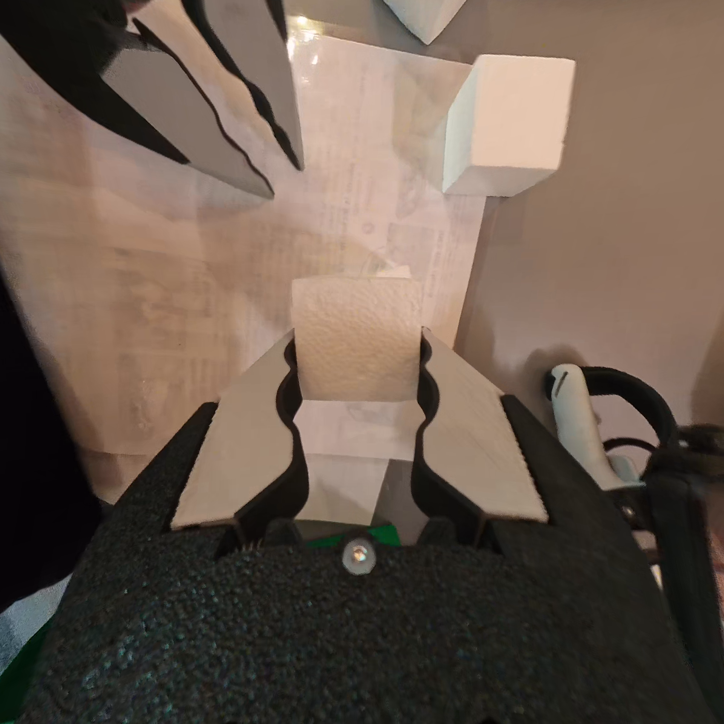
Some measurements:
camera to the spot at x=311, y=243 distance pls
Tell me briefly.
0.212 m, roughly.
What is the distance between the camera and the spot at x=246, y=412? Tell me briefly.
0.087 m, roughly.
I'm trying to figure out if the spot at x=256, y=279 or the spot at x=133, y=127 is closer to the camera. Which? Tell me briefly.
The spot at x=133, y=127 is nearer the lens.
The spot at x=20, y=1 or the spot at x=415, y=85: which one is farther away from the camera? Tell me briefly.
I think the spot at x=415, y=85.
What's the distance to the spot at x=75, y=195 from the camera position? Tell me briefly.
It's 0.186 m away.
What's the 3D distance the spot at x=415, y=85 to the spot at x=20, y=1? Tell me briefly.
Just about 0.184 m.
